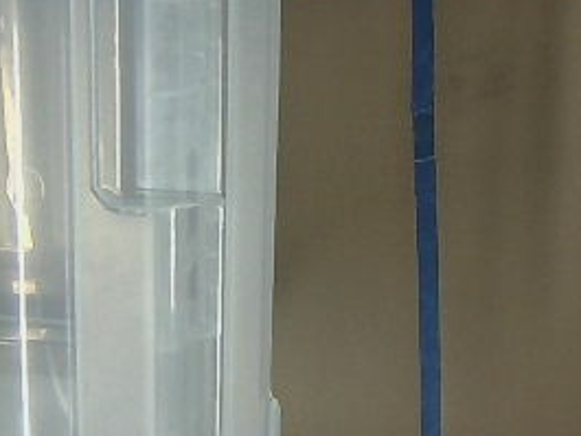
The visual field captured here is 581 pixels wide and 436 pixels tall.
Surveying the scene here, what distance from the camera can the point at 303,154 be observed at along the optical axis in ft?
1.573

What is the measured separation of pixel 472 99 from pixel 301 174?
0.288 ft

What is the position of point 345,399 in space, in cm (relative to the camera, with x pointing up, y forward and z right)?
(-9.0, 51.1, 2.8)

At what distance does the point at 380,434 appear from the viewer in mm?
514

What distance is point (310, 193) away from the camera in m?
0.484

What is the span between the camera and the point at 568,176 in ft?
1.529

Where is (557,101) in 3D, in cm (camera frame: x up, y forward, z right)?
(5.4, 45.7, 12.3)

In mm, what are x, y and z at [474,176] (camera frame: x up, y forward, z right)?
(19, 472, 86)

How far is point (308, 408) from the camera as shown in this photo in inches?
20.26

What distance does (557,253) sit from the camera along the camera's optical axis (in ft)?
1.564

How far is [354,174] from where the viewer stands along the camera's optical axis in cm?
47.9

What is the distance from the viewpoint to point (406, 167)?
475 millimetres

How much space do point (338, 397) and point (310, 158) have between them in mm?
122

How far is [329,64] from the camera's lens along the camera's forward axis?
0.466 meters
